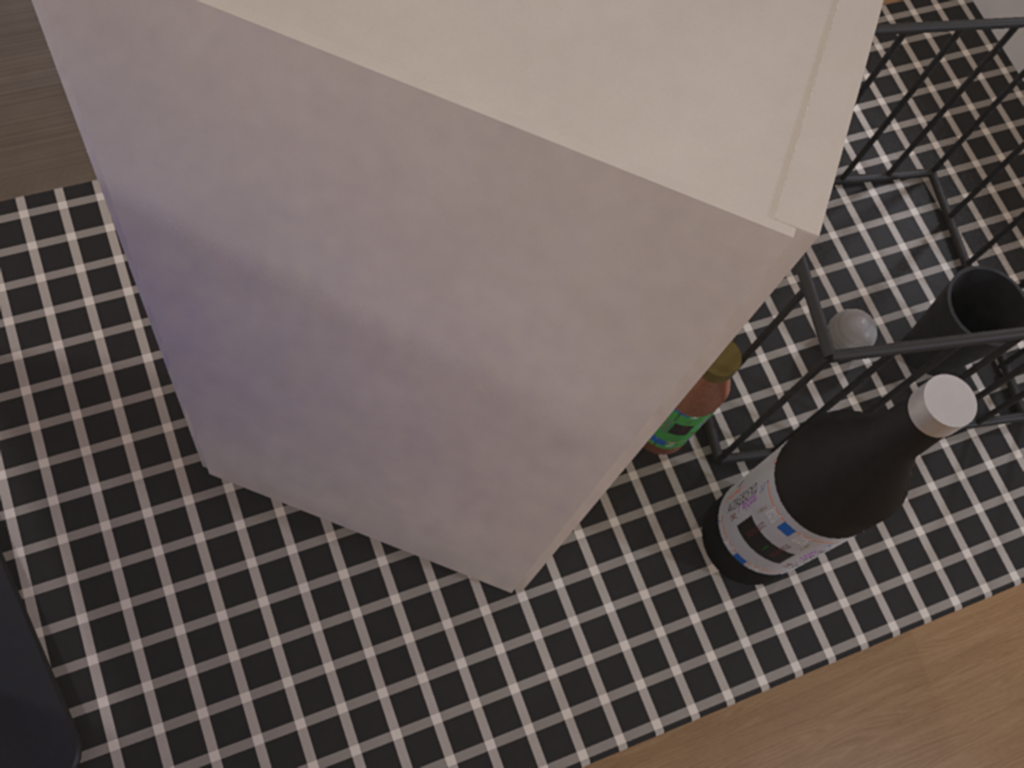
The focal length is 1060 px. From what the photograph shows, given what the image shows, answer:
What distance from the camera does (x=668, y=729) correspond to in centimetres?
77.5

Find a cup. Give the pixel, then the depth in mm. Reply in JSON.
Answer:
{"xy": [975, 309], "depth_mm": 902}

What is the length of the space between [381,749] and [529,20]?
561mm

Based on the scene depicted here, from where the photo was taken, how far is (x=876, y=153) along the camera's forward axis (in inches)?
39.58

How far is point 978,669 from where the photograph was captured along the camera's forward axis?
1.563m

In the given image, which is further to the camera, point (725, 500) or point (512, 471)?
point (725, 500)

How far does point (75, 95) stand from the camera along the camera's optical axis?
377 mm

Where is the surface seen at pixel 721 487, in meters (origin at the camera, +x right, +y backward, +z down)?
(0.168, -0.853, 0.083)

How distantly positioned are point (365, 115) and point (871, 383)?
686 mm

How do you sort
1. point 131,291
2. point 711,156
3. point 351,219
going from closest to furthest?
1. point 711,156
2. point 351,219
3. point 131,291

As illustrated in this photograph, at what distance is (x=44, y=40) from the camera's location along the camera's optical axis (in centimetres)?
102.0

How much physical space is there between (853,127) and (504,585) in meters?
0.563

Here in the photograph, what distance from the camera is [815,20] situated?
341 mm

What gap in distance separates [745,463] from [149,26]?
0.640 metres

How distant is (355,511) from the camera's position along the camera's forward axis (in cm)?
74.3

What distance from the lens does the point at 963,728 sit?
1526 millimetres

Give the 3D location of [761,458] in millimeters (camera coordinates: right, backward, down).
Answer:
(202, -861, 60)

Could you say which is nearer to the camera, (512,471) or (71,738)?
(512,471)
